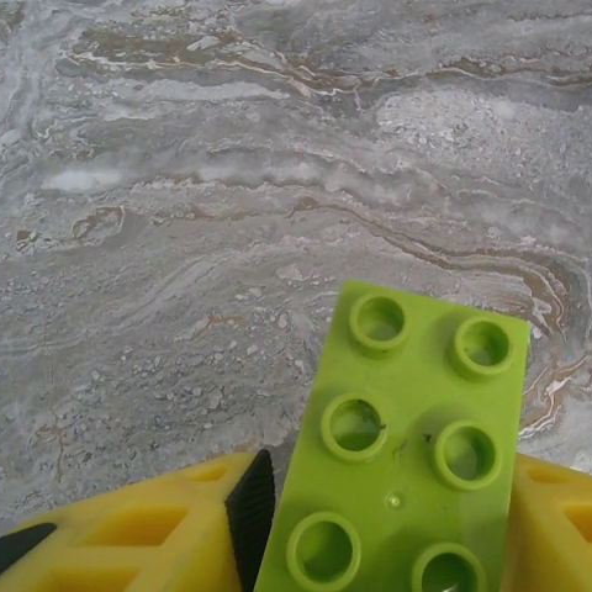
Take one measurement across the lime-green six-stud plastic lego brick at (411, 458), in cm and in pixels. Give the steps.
Real size ~ 3.2 cm
Edge pixels: (299, 434), (511, 481)
Apparent size = sqrt((511 - 299)**2 + (481 - 434)**2) = 217 px
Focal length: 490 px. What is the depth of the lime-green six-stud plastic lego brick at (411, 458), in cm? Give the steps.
Distance from the camera = focal length * real size / apparent size = 490 * 3.2 / 217 = 7.2 cm
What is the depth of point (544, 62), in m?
0.257
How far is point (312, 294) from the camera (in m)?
0.195
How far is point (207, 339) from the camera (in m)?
0.185
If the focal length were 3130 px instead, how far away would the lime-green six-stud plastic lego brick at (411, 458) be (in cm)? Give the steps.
Distance from the camera = focal length * real size / apparent size = 3130 * 3.2 / 217 = 46.2 cm
